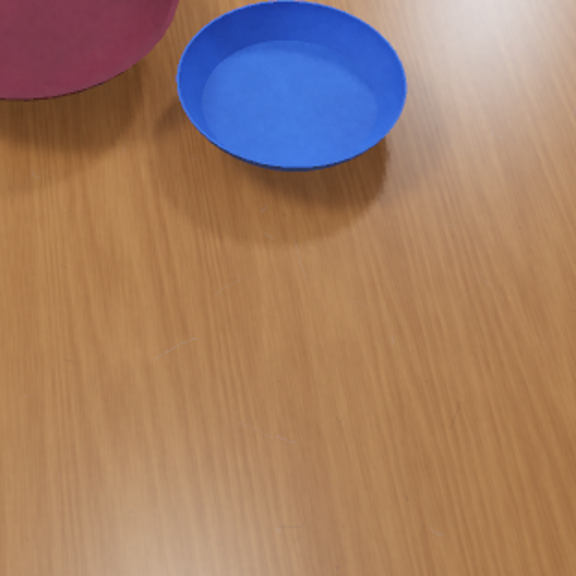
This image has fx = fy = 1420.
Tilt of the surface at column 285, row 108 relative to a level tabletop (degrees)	0 degrees
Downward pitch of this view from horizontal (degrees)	55 degrees
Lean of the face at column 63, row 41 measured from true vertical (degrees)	90 degrees
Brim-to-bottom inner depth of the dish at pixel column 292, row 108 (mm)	15 millimeters
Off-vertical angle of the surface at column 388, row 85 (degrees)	37 degrees
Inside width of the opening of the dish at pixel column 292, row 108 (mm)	103 millimeters
